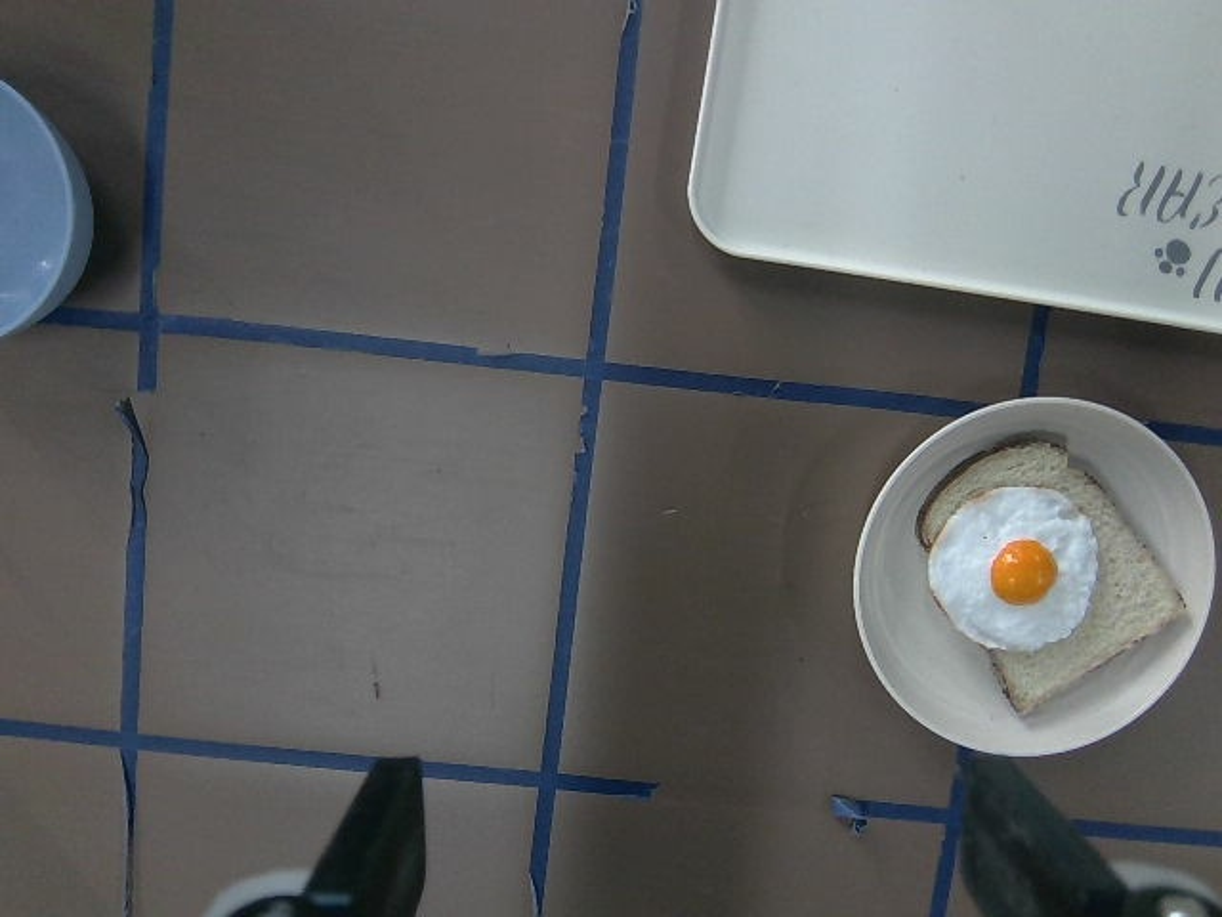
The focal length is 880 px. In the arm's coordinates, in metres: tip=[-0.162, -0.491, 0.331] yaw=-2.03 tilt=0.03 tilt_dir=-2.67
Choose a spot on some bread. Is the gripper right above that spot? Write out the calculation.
Bread: at (1135, 602)
Where the gripper would land: (626, 491)
Error right in the picture ≈ 0.280 m
Error up in the picture ≈ -0.060 m
Picture right, in the arm's axes = (cos(yaw), sin(yaw)) = (cos(-2.03), sin(-2.03)) = (-0.443, -0.896)
Picture up, in the arm's axes = (-sin(yaw), cos(yaw)) = (0.896, -0.443)
Move = error right × picture right + error up × picture up = 0.280 × (-0.443, -0.896) + (-0.060) × (0.896, -0.443) = (-0.178, -0.224) m
New position = tip + move = (-0.162, -0.491) + (-0.178, -0.224) = (-0.340, -0.715) m
Distance to move = √((-0.178)² + (-0.224)²) = 0.286 m
Lined up (within 0.02 m)? 0.286 ≥ 0.02, so no
